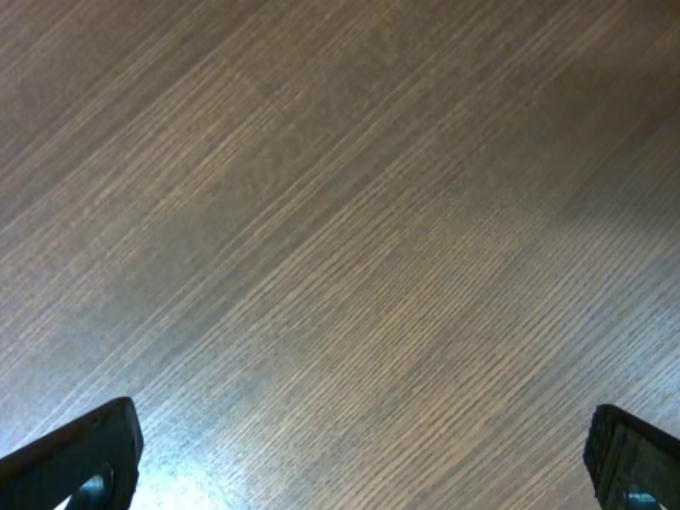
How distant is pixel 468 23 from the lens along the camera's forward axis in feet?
0.825

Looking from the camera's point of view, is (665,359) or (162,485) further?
(162,485)

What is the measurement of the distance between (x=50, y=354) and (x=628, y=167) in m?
0.335

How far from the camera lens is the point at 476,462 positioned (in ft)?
0.774

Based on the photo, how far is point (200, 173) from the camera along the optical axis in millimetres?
264

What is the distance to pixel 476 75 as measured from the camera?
249 millimetres

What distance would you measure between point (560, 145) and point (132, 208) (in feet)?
0.789

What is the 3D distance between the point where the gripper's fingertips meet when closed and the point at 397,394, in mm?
156

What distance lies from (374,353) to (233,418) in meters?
0.085

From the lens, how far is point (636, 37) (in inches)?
9.43

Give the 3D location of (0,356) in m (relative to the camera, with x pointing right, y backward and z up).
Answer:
(-0.191, -0.272, -0.057)

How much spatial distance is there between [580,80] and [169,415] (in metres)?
0.291

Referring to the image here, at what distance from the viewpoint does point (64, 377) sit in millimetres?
266

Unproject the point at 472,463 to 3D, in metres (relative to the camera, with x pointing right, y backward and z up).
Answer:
(0.070, -0.236, -0.110)

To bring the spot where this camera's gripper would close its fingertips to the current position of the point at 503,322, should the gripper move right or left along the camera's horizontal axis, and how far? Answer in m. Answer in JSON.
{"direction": "right", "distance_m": 0.081}

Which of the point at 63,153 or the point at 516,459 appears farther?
the point at 63,153

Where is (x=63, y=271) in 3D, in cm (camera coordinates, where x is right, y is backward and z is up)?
(-15.6, -27.0, -0.9)

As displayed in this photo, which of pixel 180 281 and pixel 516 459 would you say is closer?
pixel 516 459

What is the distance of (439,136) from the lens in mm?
249

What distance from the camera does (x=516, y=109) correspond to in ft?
0.804

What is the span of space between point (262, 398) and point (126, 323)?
87mm

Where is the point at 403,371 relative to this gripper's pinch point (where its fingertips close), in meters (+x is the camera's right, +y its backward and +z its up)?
(0.028, -0.149, -0.028)

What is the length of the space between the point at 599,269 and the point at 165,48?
0.896 feet

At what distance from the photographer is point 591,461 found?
91 millimetres

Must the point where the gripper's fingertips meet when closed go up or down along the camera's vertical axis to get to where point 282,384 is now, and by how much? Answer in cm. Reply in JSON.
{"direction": "down", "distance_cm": 3.5}
